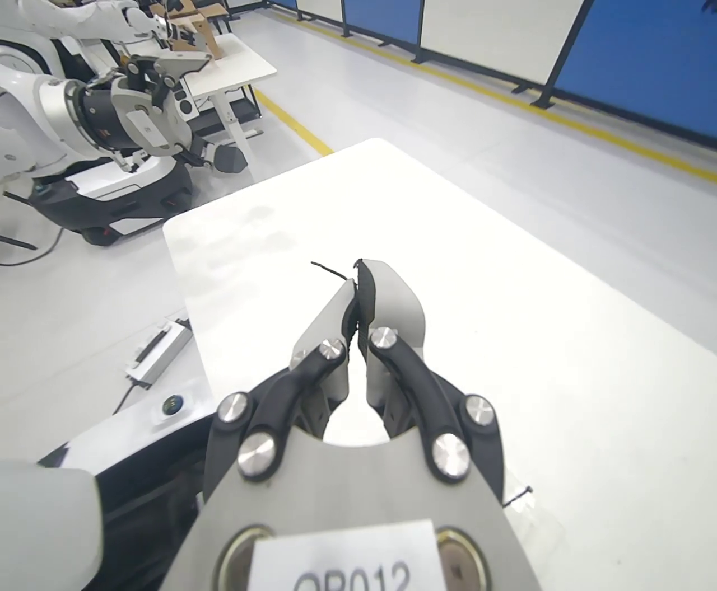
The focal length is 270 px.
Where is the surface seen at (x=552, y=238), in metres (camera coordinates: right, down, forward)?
(0.946, -0.225, 1.264)

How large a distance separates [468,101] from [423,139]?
1.987 ft

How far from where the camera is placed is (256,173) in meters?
1.785

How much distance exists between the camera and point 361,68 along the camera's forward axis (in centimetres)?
251.0

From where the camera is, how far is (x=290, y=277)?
44.7 centimetres

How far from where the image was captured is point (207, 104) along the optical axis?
2317mm

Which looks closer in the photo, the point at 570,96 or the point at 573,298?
the point at 573,298

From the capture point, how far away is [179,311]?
48.62 inches

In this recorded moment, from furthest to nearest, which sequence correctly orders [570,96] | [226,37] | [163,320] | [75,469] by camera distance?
[570,96]
[226,37]
[163,320]
[75,469]

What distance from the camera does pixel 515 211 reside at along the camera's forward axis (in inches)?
54.07

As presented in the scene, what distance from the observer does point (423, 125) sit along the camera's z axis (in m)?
1.884

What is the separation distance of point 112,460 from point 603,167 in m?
2.449

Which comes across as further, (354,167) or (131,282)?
(131,282)

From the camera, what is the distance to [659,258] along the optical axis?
3.779ft

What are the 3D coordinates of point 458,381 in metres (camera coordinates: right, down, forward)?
(0.129, 0.132, 0.339)

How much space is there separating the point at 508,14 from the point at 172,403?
296.6cm

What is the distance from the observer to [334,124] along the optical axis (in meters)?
2.020

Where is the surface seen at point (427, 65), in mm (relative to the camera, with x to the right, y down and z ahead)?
(612, -2070, 2387)

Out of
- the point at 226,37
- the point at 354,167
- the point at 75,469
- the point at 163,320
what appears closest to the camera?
the point at 75,469

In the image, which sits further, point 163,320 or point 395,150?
point 163,320

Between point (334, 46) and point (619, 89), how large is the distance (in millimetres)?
2788

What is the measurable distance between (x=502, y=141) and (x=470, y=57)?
1105mm

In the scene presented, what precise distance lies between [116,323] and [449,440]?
1709 mm
